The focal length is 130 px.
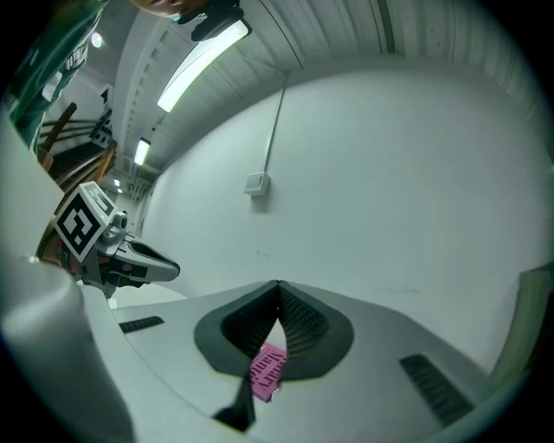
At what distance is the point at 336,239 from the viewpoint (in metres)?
0.333

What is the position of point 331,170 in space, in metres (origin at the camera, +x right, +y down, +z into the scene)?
(0.171, -0.160, 0.389)

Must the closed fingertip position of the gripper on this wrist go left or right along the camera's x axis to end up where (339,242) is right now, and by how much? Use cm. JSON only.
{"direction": "right", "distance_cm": 17.2}

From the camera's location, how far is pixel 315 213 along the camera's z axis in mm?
381

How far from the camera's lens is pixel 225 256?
0.525 metres

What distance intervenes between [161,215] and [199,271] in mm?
1285

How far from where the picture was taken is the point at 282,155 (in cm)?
51.0

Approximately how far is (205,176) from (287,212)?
0.741 meters

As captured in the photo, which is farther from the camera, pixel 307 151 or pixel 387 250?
pixel 307 151

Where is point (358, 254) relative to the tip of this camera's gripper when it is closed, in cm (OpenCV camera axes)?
(21.3, 3.8, 18.9)

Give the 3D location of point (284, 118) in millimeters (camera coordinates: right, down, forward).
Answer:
(32, -523, 577)

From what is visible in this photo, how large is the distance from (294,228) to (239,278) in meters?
0.285

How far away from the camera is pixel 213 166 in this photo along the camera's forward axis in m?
0.810

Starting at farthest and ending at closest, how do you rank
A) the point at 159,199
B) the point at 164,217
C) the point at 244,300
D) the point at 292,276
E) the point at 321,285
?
the point at 159,199, the point at 164,217, the point at 292,276, the point at 321,285, the point at 244,300

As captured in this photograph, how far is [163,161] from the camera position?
231.4cm

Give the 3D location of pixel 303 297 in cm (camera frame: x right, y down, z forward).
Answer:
(1.7, 5.2, 7.9)

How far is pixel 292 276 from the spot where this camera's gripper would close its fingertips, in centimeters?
28.9

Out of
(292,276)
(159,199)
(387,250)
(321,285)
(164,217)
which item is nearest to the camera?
(387,250)

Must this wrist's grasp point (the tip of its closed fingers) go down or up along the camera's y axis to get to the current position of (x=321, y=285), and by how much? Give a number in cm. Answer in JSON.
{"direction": "down", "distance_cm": 12.8}

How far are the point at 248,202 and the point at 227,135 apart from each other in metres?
0.710

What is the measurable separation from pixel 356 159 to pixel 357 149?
0.144 feet

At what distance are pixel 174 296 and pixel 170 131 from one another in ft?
7.856

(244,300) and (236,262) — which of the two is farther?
(236,262)

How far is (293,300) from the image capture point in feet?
0.269

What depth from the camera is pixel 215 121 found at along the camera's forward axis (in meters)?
1.192

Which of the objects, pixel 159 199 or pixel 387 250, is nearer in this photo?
pixel 387 250

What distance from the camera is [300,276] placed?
0.354 metres
